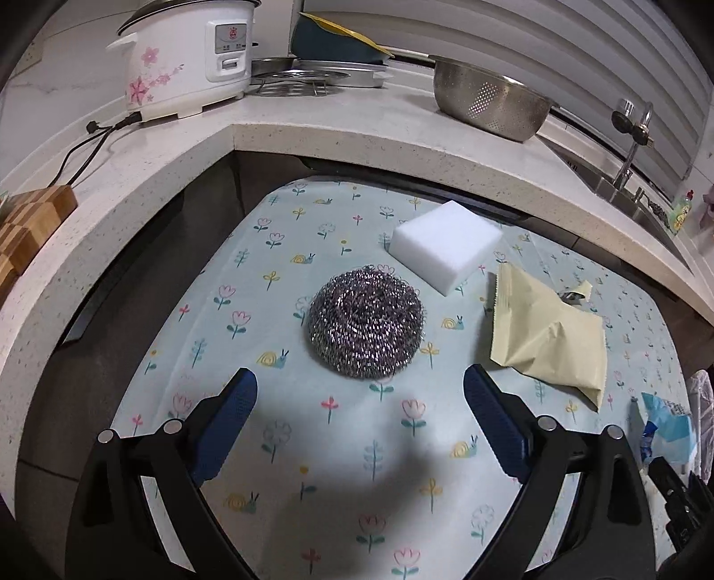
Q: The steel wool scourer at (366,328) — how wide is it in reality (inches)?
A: 2.8 in
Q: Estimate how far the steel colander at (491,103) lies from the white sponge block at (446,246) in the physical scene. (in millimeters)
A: 337 mm
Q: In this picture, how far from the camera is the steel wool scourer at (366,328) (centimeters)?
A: 15.7 cm
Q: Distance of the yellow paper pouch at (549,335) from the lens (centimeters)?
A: 16.2 cm
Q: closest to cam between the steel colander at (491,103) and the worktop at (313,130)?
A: the worktop
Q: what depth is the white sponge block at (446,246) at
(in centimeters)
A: 21.9 cm
